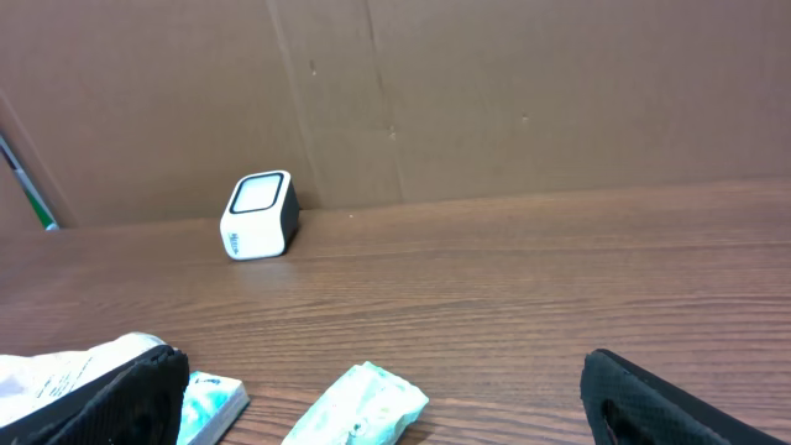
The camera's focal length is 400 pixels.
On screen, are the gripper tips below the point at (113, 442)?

No.

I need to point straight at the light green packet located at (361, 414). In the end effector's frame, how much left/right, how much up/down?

You'd move 2.1 cm to the left and 15.6 cm down.

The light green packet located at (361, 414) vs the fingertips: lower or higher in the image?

The light green packet located at (361, 414) is lower in the image.

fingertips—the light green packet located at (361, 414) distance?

That's about 19.6 cm.

